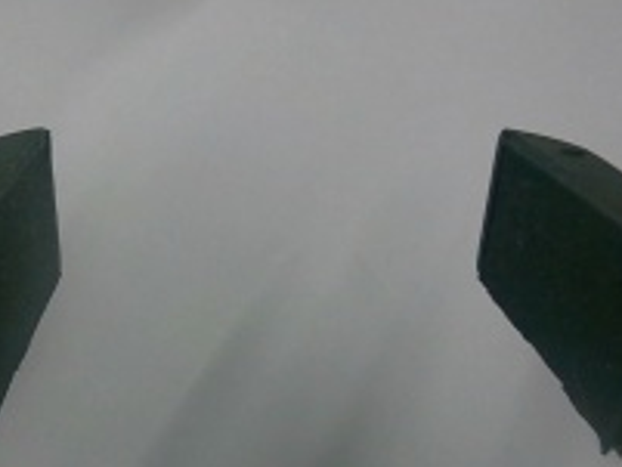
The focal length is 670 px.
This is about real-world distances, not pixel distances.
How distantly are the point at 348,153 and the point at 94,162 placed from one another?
6.3 centimetres

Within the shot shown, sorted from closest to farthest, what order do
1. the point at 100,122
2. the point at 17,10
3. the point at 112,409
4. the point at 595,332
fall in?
1. the point at 595,332
2. the point at 112,409
3. the point at 100,122
4. the point at 17,10

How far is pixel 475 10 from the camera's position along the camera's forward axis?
196mm

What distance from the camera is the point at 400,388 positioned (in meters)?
0.136

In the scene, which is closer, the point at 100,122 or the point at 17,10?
the point at 100,122

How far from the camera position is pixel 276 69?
180 millimetres

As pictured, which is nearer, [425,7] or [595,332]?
[595,332]

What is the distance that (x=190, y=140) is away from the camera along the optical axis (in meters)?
0.165

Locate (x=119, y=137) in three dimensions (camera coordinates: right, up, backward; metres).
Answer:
(-0.049, 0.024, -0.164)

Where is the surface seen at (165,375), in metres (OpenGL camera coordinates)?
(-0.029, -0.028, -0.133)

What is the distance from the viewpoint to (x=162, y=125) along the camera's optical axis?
0.167 metres

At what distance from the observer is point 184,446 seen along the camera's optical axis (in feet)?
0.414

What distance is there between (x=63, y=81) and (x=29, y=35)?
0.023 m

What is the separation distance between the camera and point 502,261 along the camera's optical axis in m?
0.104

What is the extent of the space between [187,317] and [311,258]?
0.099 ft

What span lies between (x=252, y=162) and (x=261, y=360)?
0.166 ft

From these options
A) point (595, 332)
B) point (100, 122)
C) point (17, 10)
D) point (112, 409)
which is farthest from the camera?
point (17, 10)

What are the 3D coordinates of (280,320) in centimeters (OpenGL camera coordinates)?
(-0.7, -1.8, -14.1)

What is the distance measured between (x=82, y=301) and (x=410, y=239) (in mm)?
73

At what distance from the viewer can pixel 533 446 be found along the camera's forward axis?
13.2 centimetres

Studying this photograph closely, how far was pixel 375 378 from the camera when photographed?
136 millimetres

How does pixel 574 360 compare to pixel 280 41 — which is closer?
pixel 574 360

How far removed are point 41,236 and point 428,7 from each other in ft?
0.459
